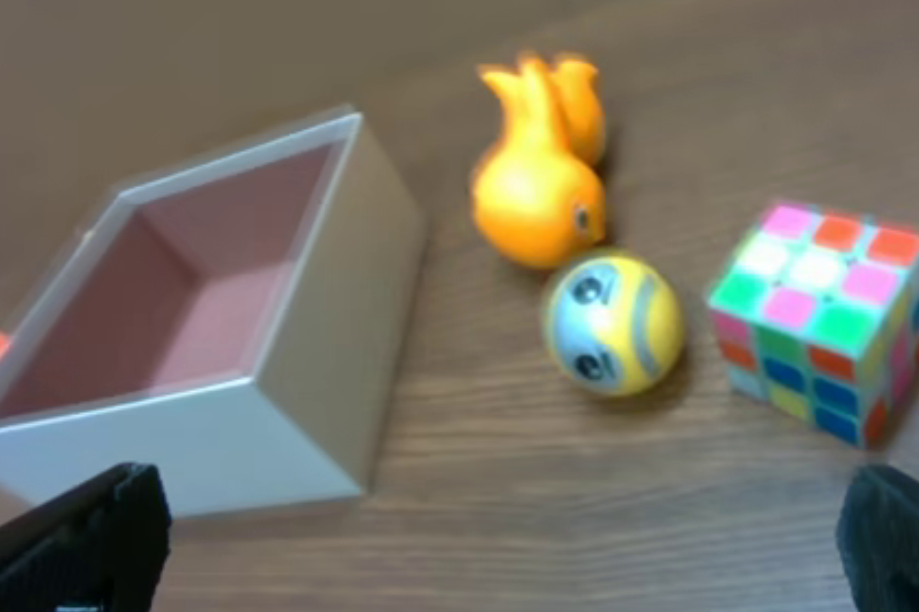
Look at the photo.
Out of reach or not: with a 96 mm straight-line reach from the fingertips, is the multicoloured cube at x=819, y=295 out of reach? Answer yes or no. yes
Looking at this photo, which direction (right or left) should the gripper shift to line up with the orange toy at x=536, y=185? right
The orange toy at x=536, y=185 is the goal: which vertical direction on screen gets the yellow ball at x=615, y=327 there? up
Does the yellow ball at x=615, y=327 sit left of your fingertips? Answer yes or no. no
If the robot picked up the orange toy at x=536, y=185 and set it down at the multicoloured cube at x=819, y=295, would the object move farther from the camera or closer to the camera? closer
